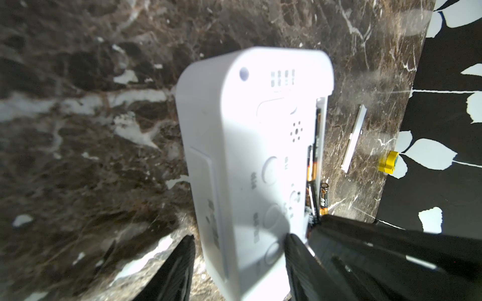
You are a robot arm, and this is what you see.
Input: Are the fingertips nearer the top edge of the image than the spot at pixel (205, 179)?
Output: No.
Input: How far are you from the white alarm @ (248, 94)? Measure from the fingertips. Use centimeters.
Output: I estimate 7.7 cm.
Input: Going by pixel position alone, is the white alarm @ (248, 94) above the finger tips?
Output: Yes.
